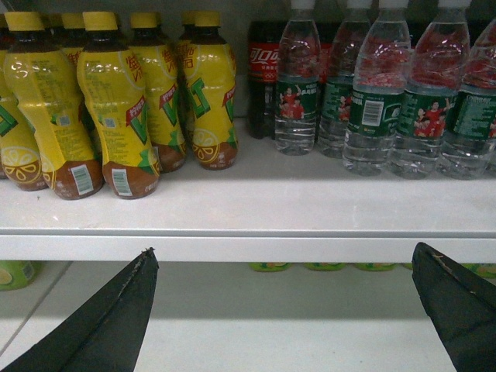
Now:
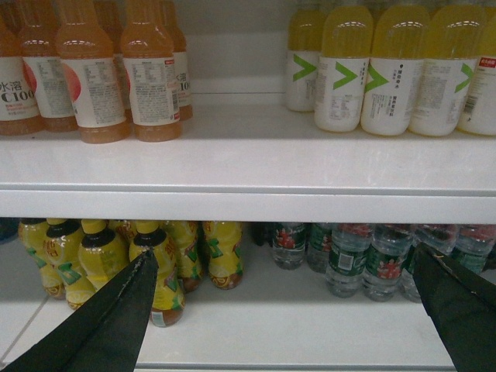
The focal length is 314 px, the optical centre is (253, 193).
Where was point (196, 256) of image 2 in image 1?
[176, 118]
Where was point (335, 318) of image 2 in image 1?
[359, 192]
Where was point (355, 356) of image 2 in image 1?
[390, 224]
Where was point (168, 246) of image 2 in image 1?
[131, 60]
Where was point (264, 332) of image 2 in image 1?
[265, 204]
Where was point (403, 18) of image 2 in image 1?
out of view
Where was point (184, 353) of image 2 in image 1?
[156, 221]
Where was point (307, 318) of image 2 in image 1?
[322, 192]
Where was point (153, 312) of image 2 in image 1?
[113, 170]
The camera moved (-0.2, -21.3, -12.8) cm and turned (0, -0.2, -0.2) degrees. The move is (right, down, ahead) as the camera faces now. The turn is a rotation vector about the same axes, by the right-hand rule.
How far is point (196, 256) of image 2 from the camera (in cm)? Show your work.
Match in image 1: (176, 118)
Lens distortion: small
Without the rotation = (176, 118) rotated by (0, 0.2, 0.2) degrees = (177, 118)
Parallax in y = 118 − 256 = -138 px
Pixels from centre = 118 − 193 = -75 px
Depth = (focal length × move down − pixels from centre × move ahead) / parallax = (314 × (-21.3) − (-75) × (-12.8)) / (-138) = (-6688.2 − 960) / (-138) = -7648.2 / (-138) = 55.4 cm
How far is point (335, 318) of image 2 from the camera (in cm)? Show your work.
Match in image 1: (359, 192)
Lens distortion: small
Without the rotation = (359, 192) rotated by (0, 0.2, 0.2) degrees = (360, 192)
Parallax in y = 192 − 318 = -126 px
Pixels from centre = 192 − 193 = -1 px
Depth = (focal length × move down − pixels from centre × move ahead) / parallax = (314 × (-21.3) − (-1) × (-12.8)) / (-126) = (-6688.2 − 12.8) / (-126) = -6701 / (-126) = 53.2 cm
